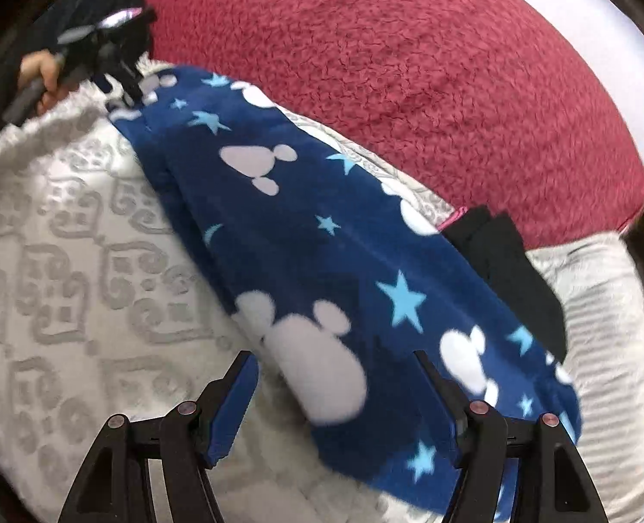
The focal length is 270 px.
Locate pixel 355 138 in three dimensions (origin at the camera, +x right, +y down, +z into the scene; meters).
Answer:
(0.054, -0.206, 0.413)

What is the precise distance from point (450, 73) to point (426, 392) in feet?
1.39

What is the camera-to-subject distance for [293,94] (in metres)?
0.39

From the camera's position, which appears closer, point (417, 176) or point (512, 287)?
point (512, 287)

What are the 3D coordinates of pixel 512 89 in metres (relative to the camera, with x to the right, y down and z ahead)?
(0.288, -0.277, 0.269)

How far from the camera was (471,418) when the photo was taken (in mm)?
61

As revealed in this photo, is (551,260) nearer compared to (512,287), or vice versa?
(512,287)

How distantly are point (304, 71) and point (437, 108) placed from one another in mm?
221

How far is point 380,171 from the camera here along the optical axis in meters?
0.37

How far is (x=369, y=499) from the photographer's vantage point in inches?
5.29

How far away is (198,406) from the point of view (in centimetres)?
6.9

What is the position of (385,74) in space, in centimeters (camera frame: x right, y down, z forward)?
(9.3, -29.0, 33.0)

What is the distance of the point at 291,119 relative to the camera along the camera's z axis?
35.1 centimetres

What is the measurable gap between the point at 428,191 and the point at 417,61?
21.9 centimetres

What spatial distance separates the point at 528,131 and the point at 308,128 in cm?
36.1

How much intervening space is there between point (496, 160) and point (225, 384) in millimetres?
480

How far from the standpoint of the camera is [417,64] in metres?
0.30

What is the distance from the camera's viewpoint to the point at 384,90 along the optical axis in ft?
1.14

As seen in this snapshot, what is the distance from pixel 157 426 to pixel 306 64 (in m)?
0.47

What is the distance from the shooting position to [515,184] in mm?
371
